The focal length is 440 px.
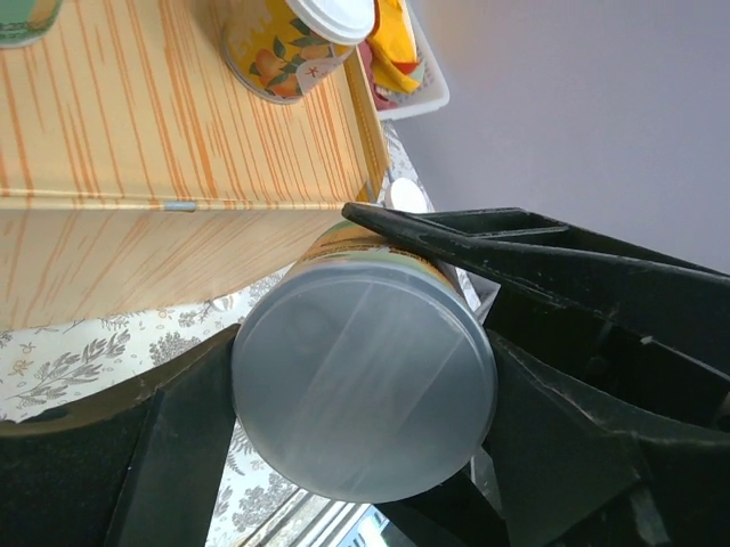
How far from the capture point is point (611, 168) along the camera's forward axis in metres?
0.698

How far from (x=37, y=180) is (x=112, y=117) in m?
0.049

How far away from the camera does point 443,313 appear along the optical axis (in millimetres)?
109

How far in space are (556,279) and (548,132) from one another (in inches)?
27.83

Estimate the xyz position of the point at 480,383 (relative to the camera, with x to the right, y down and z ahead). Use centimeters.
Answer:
(2.9, 2.7, 11.4)

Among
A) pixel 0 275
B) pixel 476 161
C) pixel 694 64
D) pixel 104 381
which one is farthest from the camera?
pixel 476 161

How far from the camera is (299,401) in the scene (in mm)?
121

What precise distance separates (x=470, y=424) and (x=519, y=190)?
29.86 inches

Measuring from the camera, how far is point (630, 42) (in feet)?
2.035

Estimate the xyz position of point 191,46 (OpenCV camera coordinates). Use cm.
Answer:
(-10.3, -13.5, 25.3)

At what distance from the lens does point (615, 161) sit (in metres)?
0.691

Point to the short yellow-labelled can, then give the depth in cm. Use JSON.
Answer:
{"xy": [365, 399], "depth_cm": 11.8}

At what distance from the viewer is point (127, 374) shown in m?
0.449

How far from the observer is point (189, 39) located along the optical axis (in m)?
0.254

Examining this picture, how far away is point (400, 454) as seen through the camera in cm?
12.4

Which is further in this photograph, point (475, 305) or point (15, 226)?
point (475, 305)

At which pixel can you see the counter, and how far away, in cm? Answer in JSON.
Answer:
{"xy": [149, 127], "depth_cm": 21.8}

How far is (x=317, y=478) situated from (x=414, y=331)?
0.056 meters

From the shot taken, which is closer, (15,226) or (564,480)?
(564,480)
